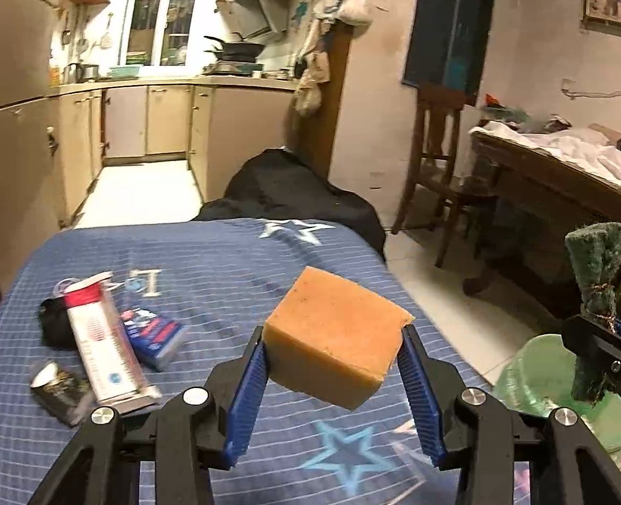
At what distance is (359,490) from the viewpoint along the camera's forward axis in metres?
0.20

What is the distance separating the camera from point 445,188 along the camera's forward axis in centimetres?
158.9

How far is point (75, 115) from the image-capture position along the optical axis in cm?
143.7

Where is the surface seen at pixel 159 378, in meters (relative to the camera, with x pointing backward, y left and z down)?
(-0.274, 0.148, 0.120)

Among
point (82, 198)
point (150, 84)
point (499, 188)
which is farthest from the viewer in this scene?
point (150, 84)

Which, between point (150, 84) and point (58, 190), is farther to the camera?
point (150, 84)

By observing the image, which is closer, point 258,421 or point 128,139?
point 258,421

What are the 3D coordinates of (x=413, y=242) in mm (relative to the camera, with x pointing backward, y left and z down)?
(-1894, -614, -59)

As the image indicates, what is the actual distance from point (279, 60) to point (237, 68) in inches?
12.31

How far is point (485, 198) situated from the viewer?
1589 mm

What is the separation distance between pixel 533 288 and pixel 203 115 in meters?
2.01

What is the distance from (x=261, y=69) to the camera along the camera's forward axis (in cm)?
202.7

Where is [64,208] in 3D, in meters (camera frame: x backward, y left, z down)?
(-1.415, 1.370, -0.237)

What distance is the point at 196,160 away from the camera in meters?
2.20

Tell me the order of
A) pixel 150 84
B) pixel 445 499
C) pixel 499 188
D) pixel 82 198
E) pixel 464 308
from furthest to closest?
1. pixel 150 84
2. pixel 82 198
3. pixel 464 308
4. pixel 499 188
5. pixel 445 499

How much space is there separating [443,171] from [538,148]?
108.6cm

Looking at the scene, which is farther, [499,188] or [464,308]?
[464,308]

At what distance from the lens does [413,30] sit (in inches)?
57.37

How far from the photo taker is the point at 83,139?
67.70 inches

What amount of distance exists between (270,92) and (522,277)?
1.56 m

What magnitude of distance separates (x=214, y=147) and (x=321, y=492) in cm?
170.3

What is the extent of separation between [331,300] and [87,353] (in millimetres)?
260

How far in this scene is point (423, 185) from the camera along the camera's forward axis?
173.8cm
